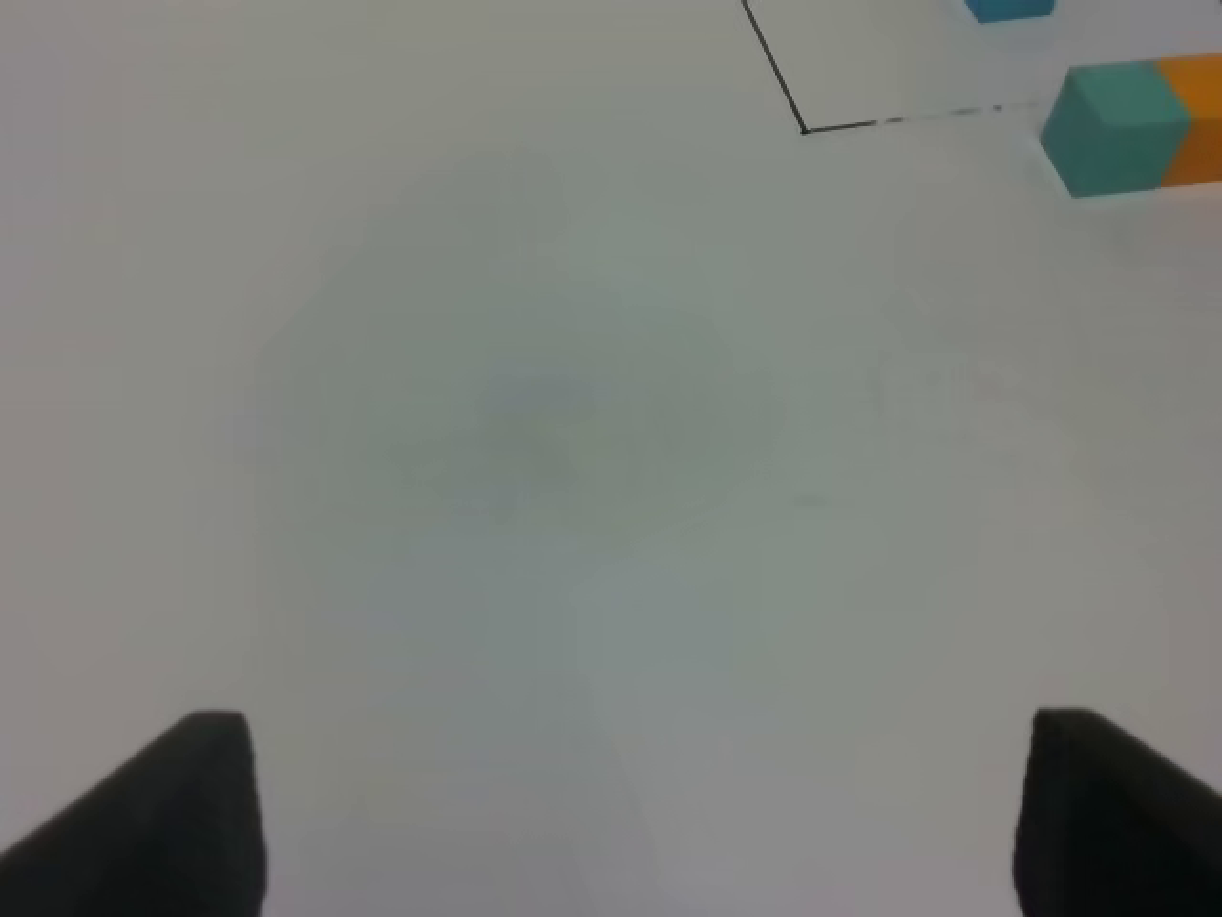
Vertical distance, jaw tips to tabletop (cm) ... 22.6
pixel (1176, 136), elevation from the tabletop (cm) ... 2.9
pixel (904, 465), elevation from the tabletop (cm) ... 0.0
